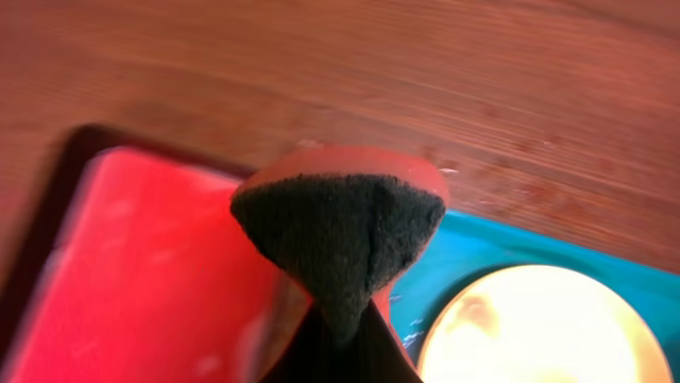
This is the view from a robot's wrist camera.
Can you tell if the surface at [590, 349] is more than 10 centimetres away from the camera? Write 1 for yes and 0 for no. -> 1
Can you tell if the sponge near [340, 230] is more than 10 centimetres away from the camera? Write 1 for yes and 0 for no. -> 0
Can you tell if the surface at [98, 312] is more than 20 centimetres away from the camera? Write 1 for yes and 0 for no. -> 1
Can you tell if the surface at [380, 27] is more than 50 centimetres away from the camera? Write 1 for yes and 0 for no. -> 0
